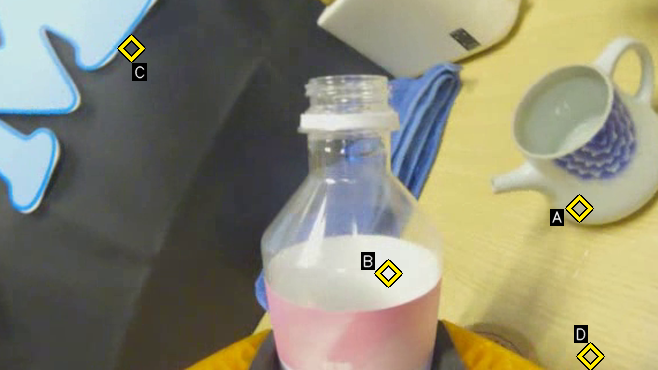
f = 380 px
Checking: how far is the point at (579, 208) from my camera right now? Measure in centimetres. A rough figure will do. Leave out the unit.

16

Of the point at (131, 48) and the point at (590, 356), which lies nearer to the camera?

point at (590, 356)

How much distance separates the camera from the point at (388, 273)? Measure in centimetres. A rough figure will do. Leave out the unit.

10

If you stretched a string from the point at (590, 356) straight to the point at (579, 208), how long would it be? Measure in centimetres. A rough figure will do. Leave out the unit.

9

